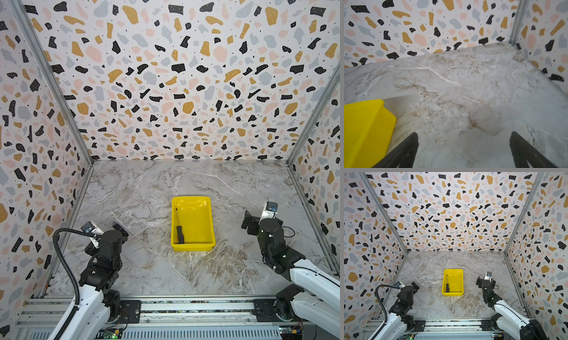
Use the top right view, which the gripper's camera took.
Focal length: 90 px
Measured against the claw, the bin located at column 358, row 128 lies left.
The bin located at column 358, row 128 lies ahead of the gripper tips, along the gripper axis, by 84 millimetres.
